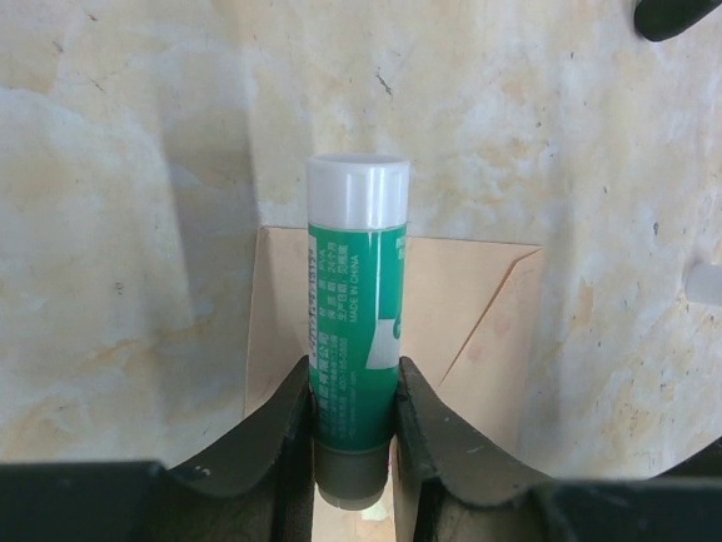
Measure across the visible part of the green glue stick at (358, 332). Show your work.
Physical size ≈ 1.8 cm
Endpoints: (309, 332), (399, 332)
Size in the image = 399 − 309 = 90 px
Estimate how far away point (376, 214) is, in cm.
9.8
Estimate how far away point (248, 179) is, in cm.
13.4
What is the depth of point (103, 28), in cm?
11.2
